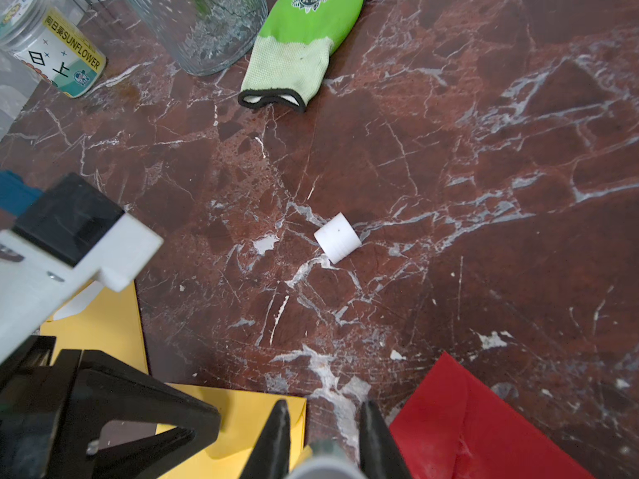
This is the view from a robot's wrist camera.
1. is the small white plastic cap at (336,236) less than 0.4 inches across
no
2. Which horizontal direction in the frame leads the yellow paper envelope at (205,475) to the red envelope at (475,451)?
right
3. To reach the small white plastic cap at (336,236), does the red envelope at (475,451) need to go left or right, judging by the image?
left
4. To head to the small white plastic cap at (336,236), should the red envelope at (475,451) move down or up in the image?
up
